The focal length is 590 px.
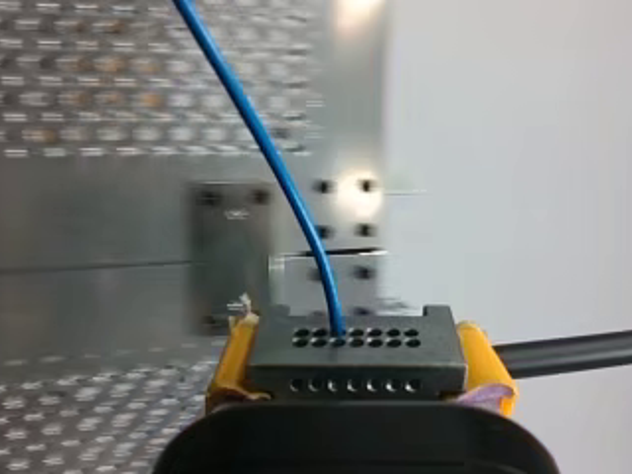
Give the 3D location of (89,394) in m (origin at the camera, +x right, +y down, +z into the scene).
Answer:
(-0.141, 0.098, 0.379)

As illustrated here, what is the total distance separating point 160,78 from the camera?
36.5 centimetres

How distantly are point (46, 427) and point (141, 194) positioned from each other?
0.511 ft

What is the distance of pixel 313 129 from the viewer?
388 mm

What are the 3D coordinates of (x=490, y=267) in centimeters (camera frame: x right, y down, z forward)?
(13.5, 2.4, 45.1)

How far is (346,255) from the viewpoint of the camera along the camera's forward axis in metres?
0.403

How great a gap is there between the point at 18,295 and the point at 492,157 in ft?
1.072

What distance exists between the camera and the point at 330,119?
390 millimetres

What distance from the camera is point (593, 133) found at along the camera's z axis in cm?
44.7

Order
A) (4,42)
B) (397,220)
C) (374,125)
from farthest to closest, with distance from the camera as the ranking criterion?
(397,220) > (374,125) > (4,42)

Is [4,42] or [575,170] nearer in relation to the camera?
[4,42]

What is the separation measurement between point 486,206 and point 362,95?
12.9 cm

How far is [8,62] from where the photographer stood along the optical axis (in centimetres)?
34.6

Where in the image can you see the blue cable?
(273, 149)

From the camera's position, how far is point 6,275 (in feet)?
1.180

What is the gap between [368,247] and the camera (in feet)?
1.334

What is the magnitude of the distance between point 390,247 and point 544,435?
0.218 metres

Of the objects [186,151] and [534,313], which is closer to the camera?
[186,151]
